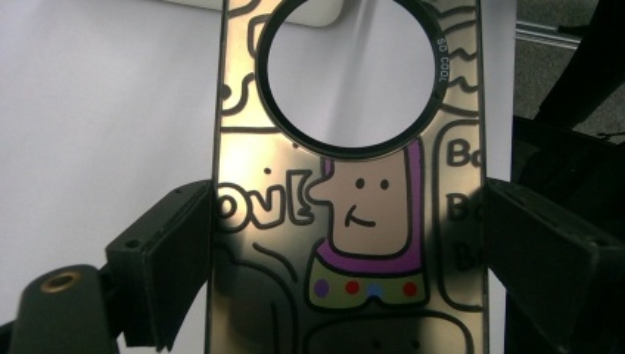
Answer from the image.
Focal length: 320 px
The distance from the camera to the phone case located at column 347, row 221 exceeds that to the point at column 130, row 289 by 2.8cm.
Relative to the camera, the point at column 544, row 307 sits at a depth of 6.4cm.
The point at column 357, row 176 has a depth from the camera of 8.1cm.
